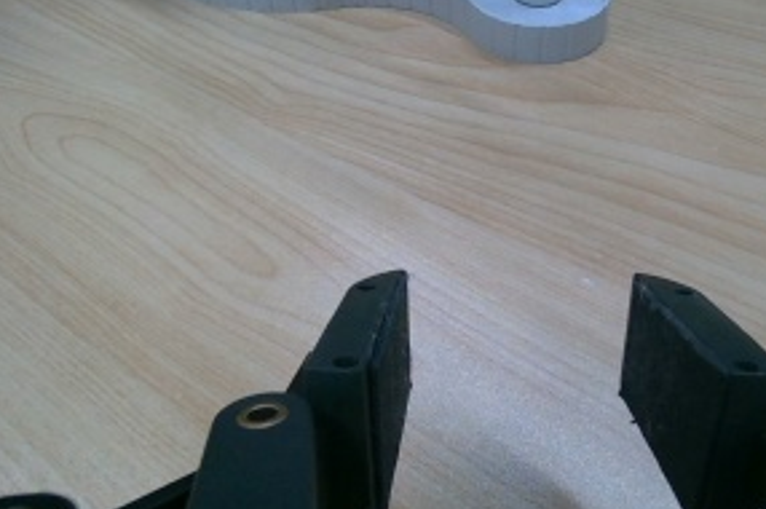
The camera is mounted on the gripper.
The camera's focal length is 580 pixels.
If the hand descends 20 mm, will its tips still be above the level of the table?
yes

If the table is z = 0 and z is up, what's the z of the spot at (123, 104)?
Relative to the table, the height of the spot at (123, 104) is 0 mm.

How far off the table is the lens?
The camera is 126 mm above the table.

